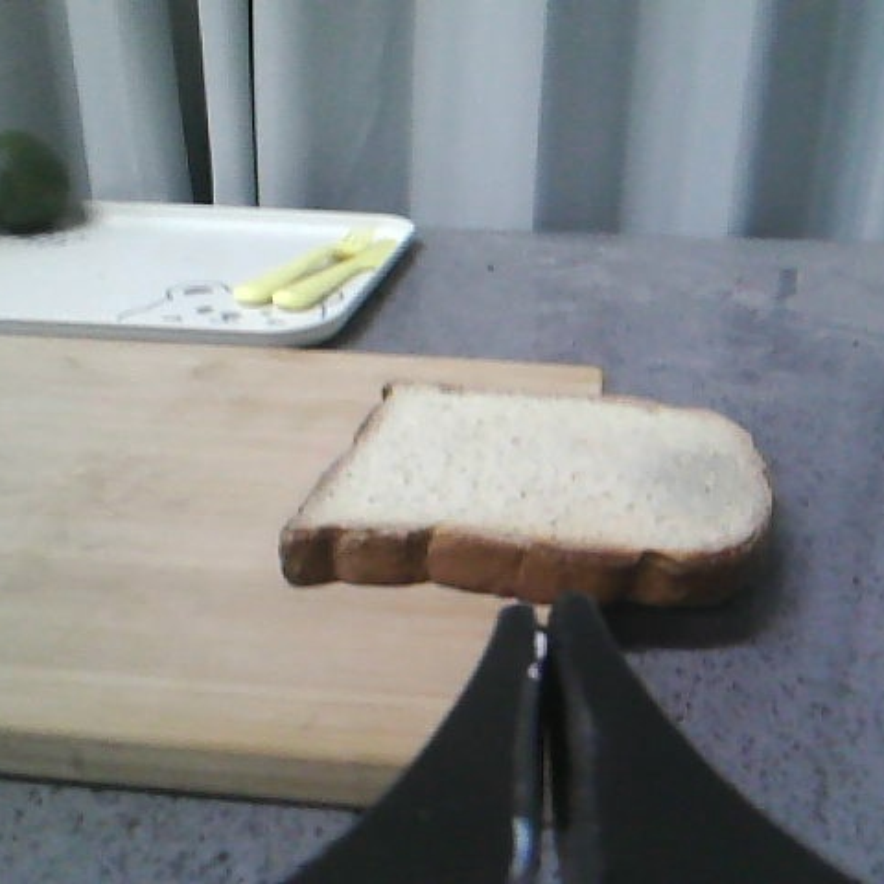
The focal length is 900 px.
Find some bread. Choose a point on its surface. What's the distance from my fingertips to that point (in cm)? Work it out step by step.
Where the fingertips would meet: pixel (560, 669), depth ≈ 11.7 cm
Bread: pixel (610, 498), depth ≈ 27.7 cm
Forward = object depth - fingertip depth = 27.7 - 11.7 = 16.0 cm
Right of the fingertips ≈ 1.9 cm
Down from the fingertips ≈ -0.8 cm
Straight-line distance = √(forward² + right² + down²) = √(16.0² + 1.9² + (-0.8)²) = 16.1 cm
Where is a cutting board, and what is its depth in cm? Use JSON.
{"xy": [135, 643], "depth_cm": 23.4}
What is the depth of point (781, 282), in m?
0.618
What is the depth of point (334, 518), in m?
0.259
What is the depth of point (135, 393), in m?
0.377
